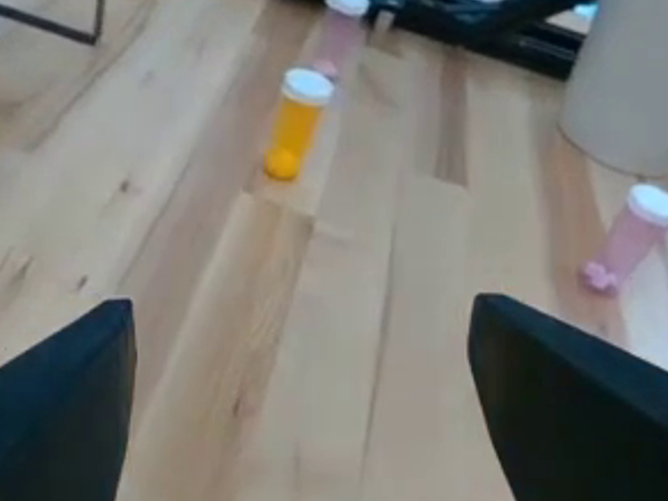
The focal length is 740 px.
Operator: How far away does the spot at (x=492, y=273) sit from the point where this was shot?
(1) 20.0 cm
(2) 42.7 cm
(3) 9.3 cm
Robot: 2
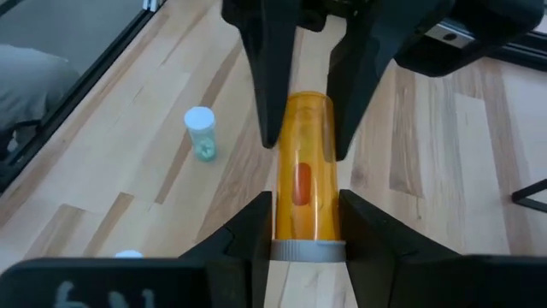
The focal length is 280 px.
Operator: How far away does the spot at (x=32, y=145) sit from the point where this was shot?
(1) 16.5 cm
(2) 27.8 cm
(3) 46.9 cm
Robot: 2
